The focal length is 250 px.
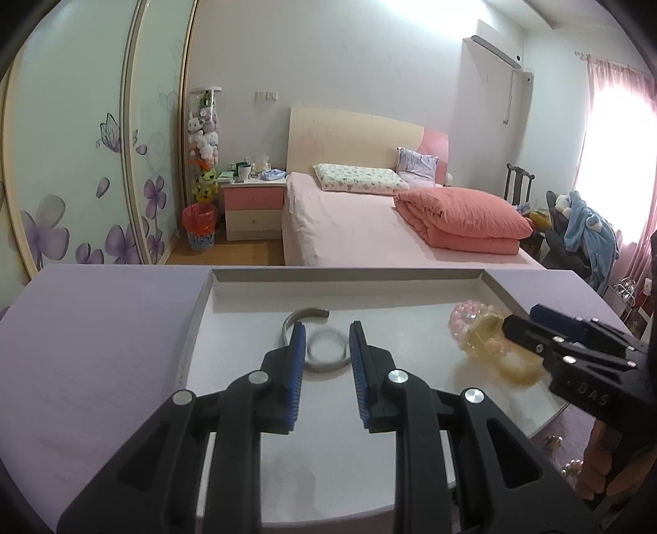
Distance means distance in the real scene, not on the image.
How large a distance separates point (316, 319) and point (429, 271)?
5.56 inches

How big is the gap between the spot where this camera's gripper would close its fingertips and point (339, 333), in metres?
0.09

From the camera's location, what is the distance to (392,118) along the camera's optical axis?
189.3 centimetres

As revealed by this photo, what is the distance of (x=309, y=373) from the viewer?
0.18 m

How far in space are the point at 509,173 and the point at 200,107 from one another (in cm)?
281.3

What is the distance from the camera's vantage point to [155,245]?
136.1cm

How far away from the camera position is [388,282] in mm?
267

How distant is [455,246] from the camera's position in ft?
3.68

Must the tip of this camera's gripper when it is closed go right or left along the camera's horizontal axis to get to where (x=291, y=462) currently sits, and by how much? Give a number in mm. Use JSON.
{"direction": "left", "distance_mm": 22}

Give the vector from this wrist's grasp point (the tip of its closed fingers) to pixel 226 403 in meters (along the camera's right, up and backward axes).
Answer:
(-0.030, -0.005, 0.068)

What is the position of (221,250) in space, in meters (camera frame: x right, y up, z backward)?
(-0.771, 0.129, -1.728)

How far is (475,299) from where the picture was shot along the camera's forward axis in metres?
0.28

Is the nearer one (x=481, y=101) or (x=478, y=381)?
(x=478, y=381)

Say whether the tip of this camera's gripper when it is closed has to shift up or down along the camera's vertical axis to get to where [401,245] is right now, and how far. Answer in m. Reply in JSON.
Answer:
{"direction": "up", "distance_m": 0.137}

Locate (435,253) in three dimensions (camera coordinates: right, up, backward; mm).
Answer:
(499, 71, -1100)

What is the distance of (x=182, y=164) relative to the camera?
5.503 ft

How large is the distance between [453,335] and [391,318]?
68 mm

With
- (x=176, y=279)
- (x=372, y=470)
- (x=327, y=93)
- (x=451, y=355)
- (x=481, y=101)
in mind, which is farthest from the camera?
(x=481, y=101)

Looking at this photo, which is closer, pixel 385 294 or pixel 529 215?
pixel 385 294

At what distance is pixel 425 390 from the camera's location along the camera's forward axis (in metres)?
0.07

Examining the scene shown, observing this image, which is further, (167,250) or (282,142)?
(282,142)

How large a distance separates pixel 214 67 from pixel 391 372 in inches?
89.06

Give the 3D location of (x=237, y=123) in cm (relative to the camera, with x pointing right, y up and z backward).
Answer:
(-71.6, 116.0, -168.3)

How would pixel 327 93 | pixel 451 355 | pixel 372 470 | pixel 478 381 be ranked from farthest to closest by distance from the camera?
pixel 327 93, pixel 451 355, pixel 478 381, pixel 372 470

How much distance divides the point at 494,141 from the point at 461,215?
2.06 metres

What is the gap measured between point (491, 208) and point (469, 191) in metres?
0.20

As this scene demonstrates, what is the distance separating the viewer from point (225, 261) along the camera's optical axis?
162.0 centimetres
